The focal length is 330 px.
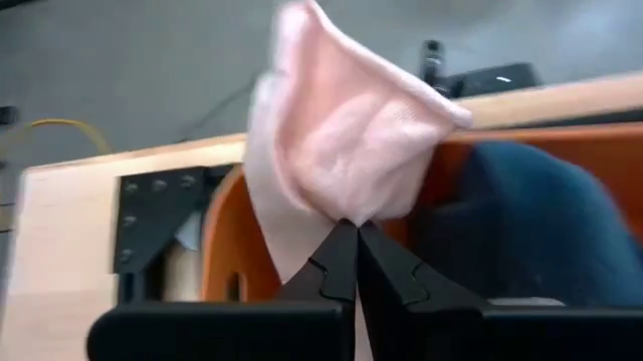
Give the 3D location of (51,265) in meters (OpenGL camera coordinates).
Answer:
(-0.197, -0.059, -0.232)

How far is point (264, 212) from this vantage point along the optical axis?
4.50 inches

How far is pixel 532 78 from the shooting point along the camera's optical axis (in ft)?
1.632

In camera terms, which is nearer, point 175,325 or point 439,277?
point 175,325

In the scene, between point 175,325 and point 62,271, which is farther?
point 62,271

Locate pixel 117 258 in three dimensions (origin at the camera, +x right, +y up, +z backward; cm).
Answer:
(-12.5, -4.5, -19.5)

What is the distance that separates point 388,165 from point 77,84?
73.17 inches

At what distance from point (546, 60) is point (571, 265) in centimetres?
125.1

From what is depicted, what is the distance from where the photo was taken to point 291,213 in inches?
4.36

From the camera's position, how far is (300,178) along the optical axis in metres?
0.108

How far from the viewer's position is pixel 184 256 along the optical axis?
7.93 inches

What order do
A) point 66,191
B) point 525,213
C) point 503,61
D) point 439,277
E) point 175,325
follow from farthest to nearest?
point 503,61, point 66,191, point 525,213, point 439,277, point 175,325

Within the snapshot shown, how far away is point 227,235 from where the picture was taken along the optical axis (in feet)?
0.438

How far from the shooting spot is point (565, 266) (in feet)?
0.284

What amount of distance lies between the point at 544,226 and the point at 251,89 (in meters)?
1.290

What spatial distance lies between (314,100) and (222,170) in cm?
10.7

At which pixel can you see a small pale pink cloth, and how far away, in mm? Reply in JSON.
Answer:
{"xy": [347, 140], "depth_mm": 107}

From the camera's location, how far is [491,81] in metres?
0.509
